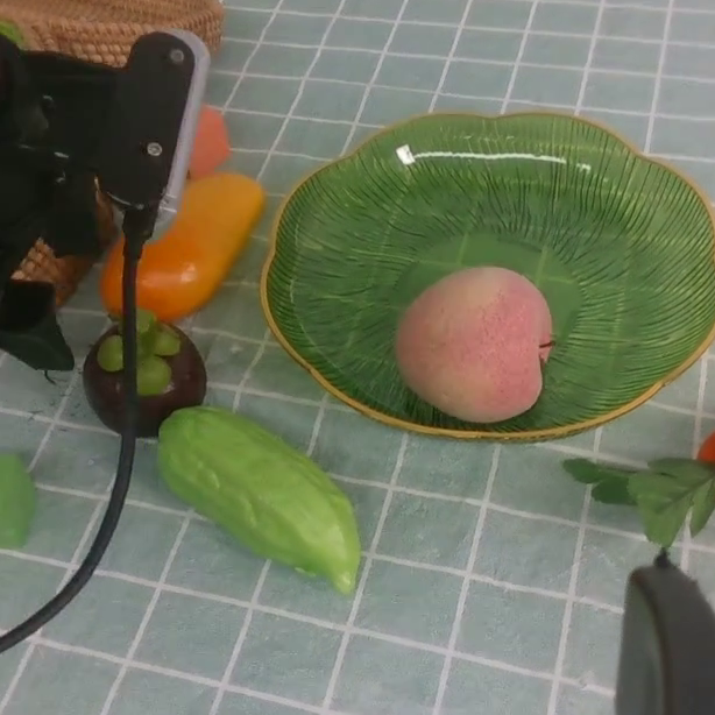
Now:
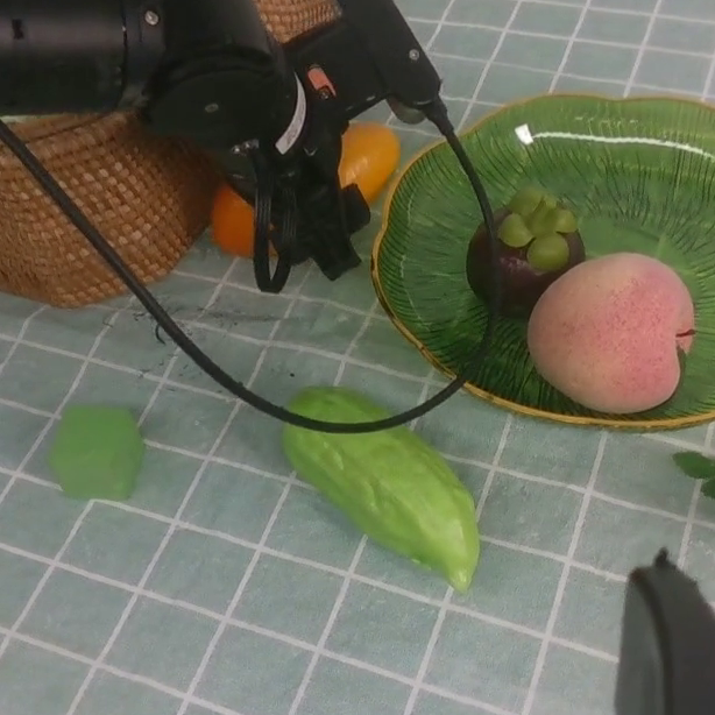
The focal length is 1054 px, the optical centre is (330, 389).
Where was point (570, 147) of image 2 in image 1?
[451, 165]
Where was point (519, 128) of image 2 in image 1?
[401, 149]
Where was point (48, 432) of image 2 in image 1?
out of view
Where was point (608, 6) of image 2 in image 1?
[482, 24]
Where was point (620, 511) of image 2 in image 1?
[515, 521]
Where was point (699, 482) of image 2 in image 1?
[589, 487]
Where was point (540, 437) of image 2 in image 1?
[436, 453]
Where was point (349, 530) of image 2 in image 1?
[250, 559]
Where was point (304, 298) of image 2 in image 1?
[196, 330]
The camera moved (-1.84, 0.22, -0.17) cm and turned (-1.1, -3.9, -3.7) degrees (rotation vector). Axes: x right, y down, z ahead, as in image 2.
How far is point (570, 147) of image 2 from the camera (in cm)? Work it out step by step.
Same point in image 1: (451, 165)
Lens distortion: small
Without the rotation = (451, 165) rotated by (1.1, 3.9, 3.7) degrees = (540, 152)
Shift in x = 540 - 570 = -30 px
Pixels from centre = 540 - 330 = 210 px
Depth = (focal length * move right - pixels from centre * move ahead) / shift = (1054 * (-1.84) - 210 * (-0.17)) / (-30) = (-1939.36 - (-35.7)) / (-30) = -1903.66 / (-30) = 63.5 cm
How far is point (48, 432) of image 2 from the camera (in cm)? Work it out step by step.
Same point in image 1: out of view, so can't triangulate
Depth by eye: about 58.1 cm
